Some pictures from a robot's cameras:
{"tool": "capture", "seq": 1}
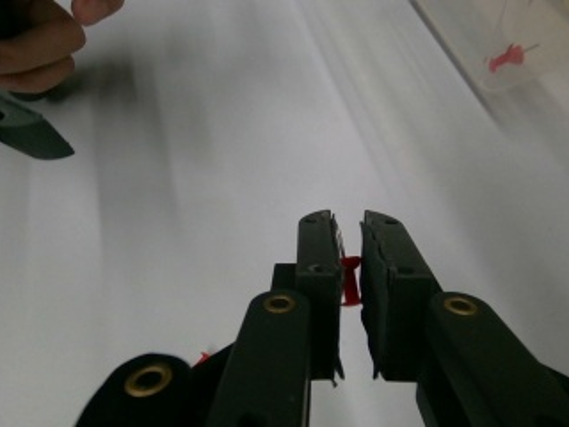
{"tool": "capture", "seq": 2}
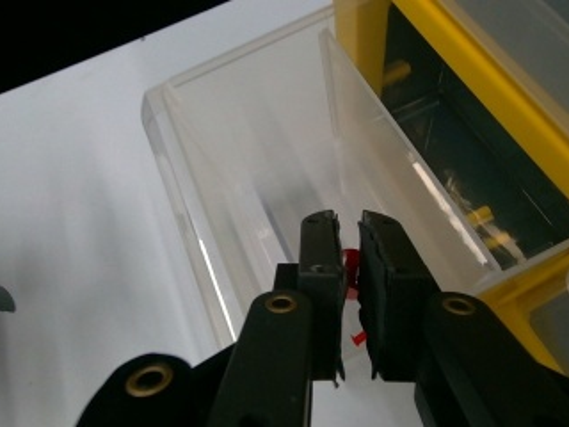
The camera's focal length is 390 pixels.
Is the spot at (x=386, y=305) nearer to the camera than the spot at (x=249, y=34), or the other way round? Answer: spot at (x=386, y=305)
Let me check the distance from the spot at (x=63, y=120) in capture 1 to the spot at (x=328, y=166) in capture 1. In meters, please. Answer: 0.172
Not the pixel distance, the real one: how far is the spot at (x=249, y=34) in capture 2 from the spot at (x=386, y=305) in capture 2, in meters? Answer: 0.286
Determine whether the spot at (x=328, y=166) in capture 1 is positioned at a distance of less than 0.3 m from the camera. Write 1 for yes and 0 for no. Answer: 1
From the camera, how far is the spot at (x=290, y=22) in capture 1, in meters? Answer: 0.246
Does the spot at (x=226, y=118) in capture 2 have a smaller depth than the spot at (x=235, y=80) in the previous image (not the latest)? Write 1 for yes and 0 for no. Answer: 1
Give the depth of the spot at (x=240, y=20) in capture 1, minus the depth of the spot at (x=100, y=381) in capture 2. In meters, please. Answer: 0.044
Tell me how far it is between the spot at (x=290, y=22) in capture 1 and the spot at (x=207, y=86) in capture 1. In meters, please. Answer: 0.069
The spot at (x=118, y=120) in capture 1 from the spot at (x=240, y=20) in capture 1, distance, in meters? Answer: 0.102
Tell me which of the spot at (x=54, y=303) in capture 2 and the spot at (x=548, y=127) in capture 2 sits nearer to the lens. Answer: spot at (x=548, y=127) in capture 2
